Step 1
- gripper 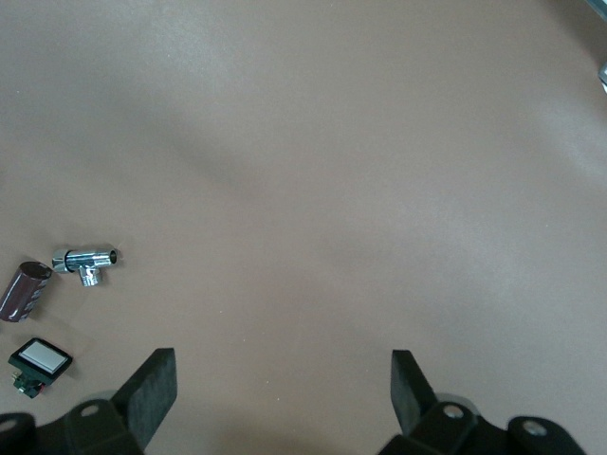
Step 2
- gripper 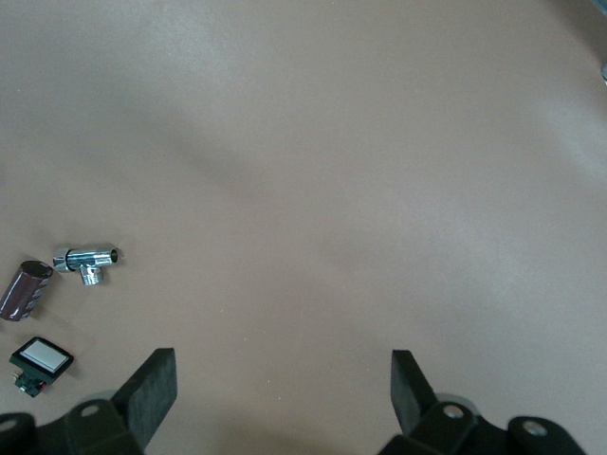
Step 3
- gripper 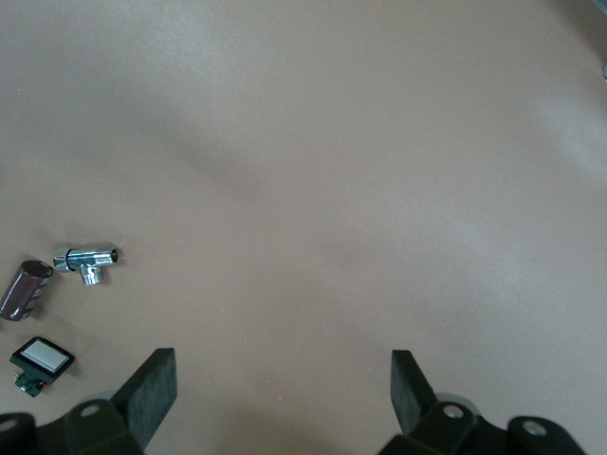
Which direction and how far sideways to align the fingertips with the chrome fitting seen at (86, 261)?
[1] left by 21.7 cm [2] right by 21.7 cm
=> [1]
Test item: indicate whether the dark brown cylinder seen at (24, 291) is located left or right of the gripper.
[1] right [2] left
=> [2]
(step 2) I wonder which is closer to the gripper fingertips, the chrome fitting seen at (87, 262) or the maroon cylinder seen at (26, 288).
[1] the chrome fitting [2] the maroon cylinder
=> [1]
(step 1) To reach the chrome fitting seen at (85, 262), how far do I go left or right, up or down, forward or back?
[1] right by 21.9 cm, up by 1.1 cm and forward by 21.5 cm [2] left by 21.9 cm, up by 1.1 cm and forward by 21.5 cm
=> [2]
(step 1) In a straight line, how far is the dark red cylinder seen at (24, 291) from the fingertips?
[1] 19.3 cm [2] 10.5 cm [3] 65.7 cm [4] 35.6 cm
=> [4]
